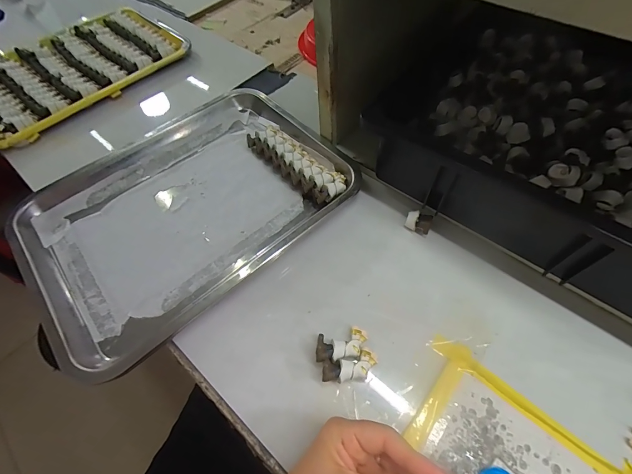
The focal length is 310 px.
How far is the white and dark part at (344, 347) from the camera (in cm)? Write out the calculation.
Edges: (316, 345), (367, 339)
Actual size ~ 4.6 cm
Apparent size = sqrt((367 - 316)**2 + (345 - 339)**2) = 51 px
Distance = focal length * actual size / apparent size = 310 * 4.6 / 51 = 28.0 cm
